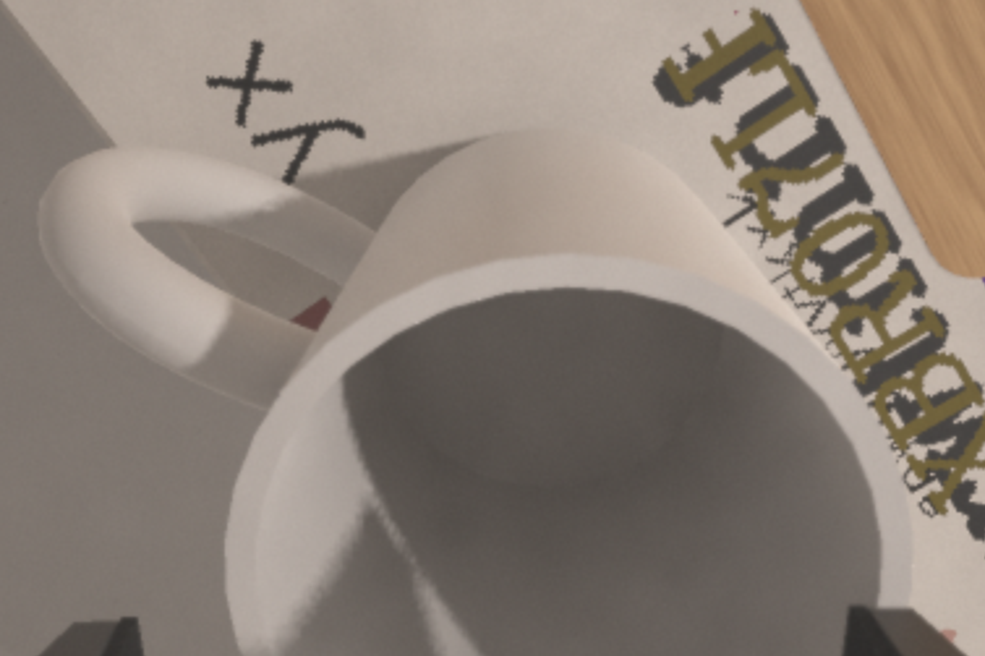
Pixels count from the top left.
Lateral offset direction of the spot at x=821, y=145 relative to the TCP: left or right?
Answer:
right
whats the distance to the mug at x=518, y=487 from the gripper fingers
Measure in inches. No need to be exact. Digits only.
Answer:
4
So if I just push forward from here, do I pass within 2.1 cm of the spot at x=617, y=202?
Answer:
no
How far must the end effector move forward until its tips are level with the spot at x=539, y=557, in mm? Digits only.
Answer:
66
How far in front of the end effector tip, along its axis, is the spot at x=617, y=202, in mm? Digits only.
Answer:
34
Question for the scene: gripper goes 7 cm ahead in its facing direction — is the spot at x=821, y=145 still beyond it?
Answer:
yes
